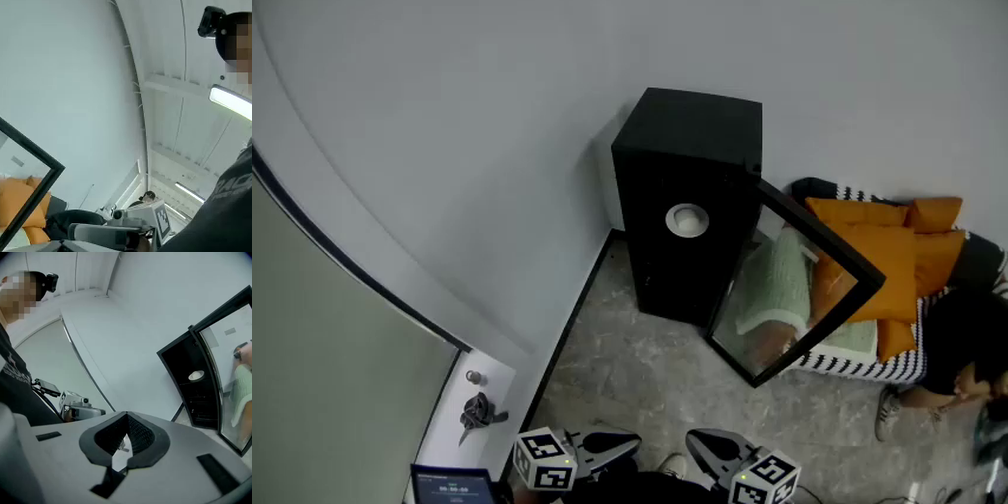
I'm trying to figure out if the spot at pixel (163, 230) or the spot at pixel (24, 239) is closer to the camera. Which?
The spot at pixel (163, 230)

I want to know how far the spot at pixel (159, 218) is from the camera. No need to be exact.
9 inches

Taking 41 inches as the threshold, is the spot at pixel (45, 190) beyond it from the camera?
Nope

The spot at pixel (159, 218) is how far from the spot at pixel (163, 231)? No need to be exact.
1 inch

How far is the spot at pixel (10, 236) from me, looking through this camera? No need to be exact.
14 inches

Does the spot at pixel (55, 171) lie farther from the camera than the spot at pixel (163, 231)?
Yep

